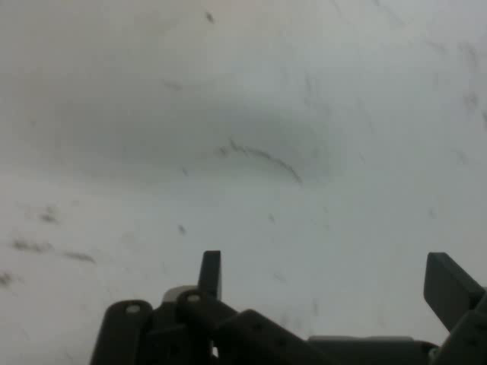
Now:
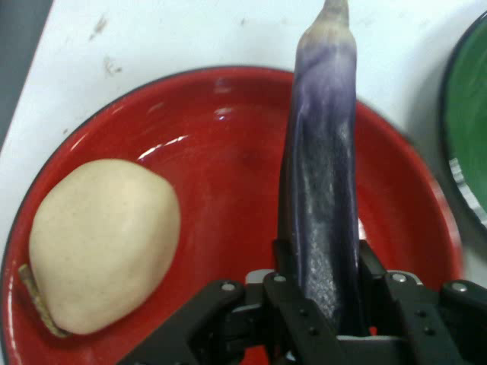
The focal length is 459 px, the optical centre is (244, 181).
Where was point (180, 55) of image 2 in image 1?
out of view
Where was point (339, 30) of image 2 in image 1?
out of view
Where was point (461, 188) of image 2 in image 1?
out of view
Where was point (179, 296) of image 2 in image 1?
out of view
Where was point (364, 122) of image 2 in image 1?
out of view
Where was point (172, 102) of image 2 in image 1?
out of view
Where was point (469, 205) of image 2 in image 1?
out of view
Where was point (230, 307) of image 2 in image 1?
moved
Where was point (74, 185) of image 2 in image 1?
out of view
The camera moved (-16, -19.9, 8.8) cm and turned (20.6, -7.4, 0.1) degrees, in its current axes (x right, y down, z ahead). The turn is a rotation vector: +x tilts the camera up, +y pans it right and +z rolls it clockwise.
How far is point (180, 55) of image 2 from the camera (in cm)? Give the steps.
Same point in image 1: out of view, so can't triangulate
Depth ≈ 33.3 cm
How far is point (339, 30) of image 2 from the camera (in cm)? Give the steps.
Same point in image 1: out of view, so can't triangulate
Depth ≈ 18.5 cm
